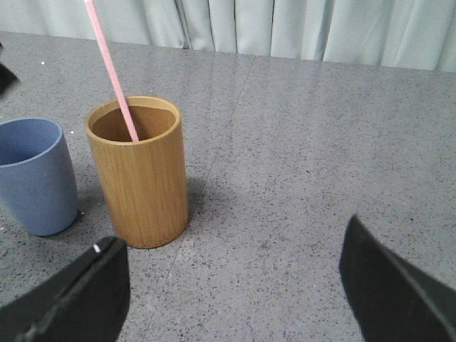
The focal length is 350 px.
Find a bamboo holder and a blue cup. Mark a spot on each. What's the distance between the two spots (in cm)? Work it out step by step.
Bamboo holder: at (141, 174), depth ≈ 29.7 cm
Blue cup: at (38, 194), depth ≈ 32.2 cm
Offset across the image ≈ 10.0 cm
Depth offset = 32.2 - 29.7 = 2.5 cm
Total distance = sqrt(offset across the image^2 + depth offset^2) = sqrt(10.0^2 + 2.5^2) = 10.3 cm
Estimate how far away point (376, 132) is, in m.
0.52
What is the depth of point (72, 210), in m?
0.37
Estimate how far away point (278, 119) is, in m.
0.55
